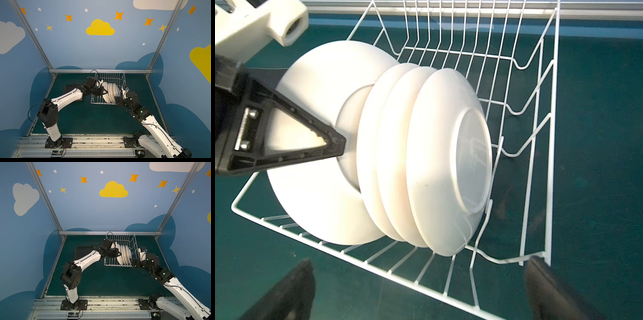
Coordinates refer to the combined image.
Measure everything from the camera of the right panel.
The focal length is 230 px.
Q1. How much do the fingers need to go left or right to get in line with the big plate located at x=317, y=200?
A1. left 82 millimeters

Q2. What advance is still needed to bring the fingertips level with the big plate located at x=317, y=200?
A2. around 91 millimeters

